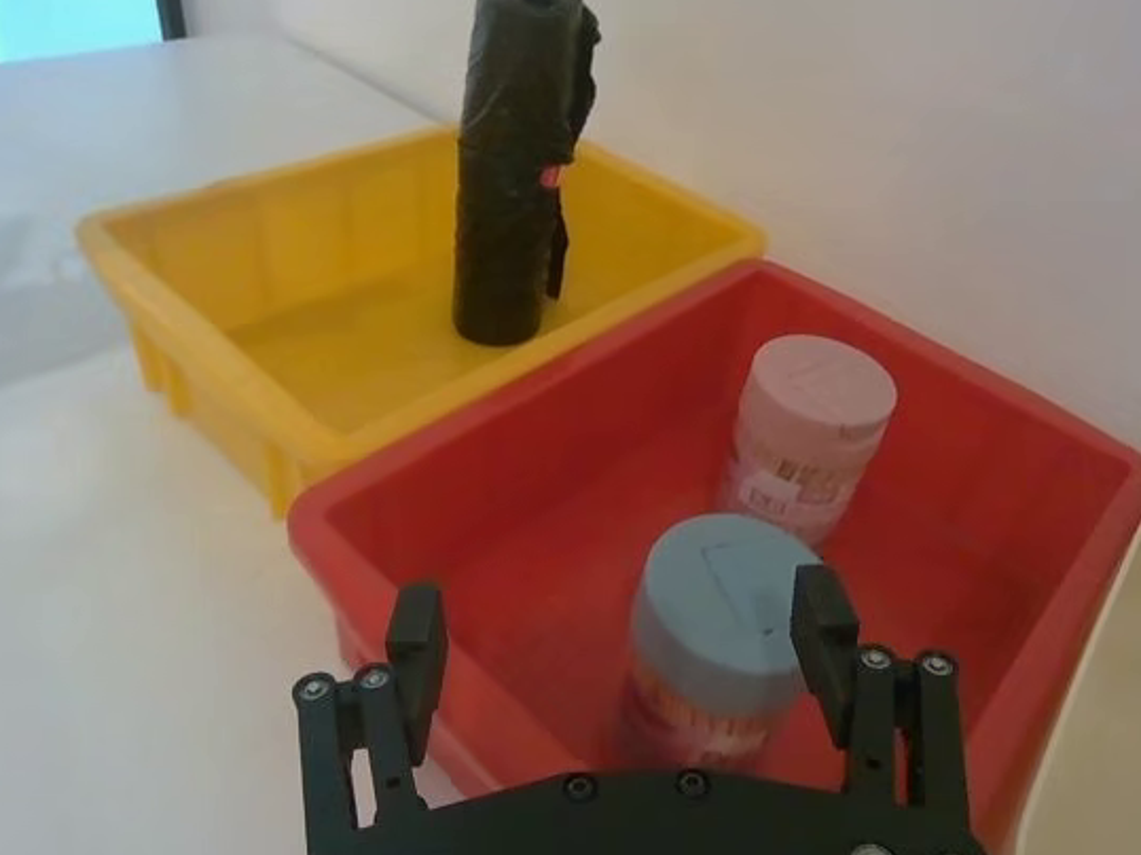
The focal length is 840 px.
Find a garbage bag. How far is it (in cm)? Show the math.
Position in the image: (517, 147)
Endpoints: (457, 151), (566, 165)
Size in pixels = √((566 - 457)² + (165 - 151)²) = 110 px
Physical size ≈ 4.7 cm
Distance from the camera = focal length · physical size / size in pixels = 840 · 4.7 / 110 = 35.9 cm
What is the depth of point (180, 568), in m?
0.291
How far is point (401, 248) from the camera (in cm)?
43.7
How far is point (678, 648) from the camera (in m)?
0.195
